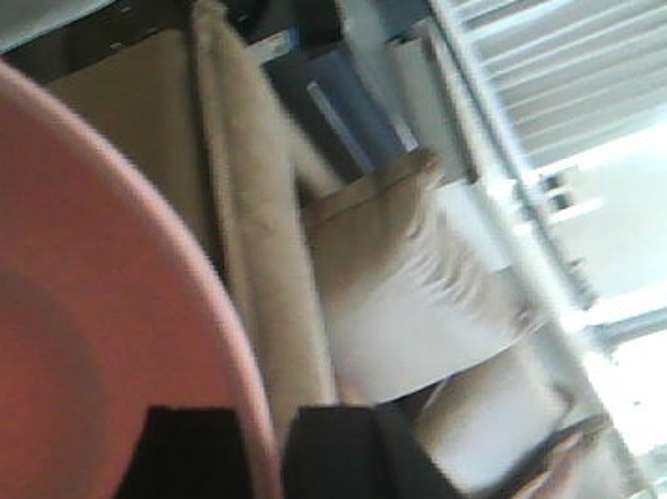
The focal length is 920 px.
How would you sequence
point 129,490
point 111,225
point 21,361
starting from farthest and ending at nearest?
point 21,361
point 111,225
point 129,490

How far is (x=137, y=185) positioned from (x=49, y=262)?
53mm

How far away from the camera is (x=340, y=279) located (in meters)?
1.67

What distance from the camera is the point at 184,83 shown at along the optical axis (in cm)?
151.0

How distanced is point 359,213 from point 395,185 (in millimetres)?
81

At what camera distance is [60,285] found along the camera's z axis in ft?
0.52

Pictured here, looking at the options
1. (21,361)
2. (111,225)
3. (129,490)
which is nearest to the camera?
(129,490)

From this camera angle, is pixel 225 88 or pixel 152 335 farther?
pixel 225 88

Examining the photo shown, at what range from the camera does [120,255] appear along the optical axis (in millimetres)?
146

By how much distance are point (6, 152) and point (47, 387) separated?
49mm

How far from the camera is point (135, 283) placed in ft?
0.49

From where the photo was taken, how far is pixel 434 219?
1681mm

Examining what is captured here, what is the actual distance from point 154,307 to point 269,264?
112.0 centimetres

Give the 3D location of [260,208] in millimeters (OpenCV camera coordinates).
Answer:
(-107, -60, 1340)

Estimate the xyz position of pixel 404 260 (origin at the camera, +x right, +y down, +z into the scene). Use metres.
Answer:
(0.125, 0.020, 1.654)

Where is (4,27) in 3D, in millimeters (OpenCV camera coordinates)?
(-373, -252, 1014)

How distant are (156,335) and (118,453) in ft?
0.09

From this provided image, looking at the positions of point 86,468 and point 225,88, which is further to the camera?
point 225,88

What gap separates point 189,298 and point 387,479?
0.103 ft

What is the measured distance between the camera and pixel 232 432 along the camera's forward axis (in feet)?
0.35

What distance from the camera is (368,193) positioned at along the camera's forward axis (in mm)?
1679

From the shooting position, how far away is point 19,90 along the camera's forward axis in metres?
0.11

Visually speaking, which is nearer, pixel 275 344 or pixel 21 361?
pixel 21 361
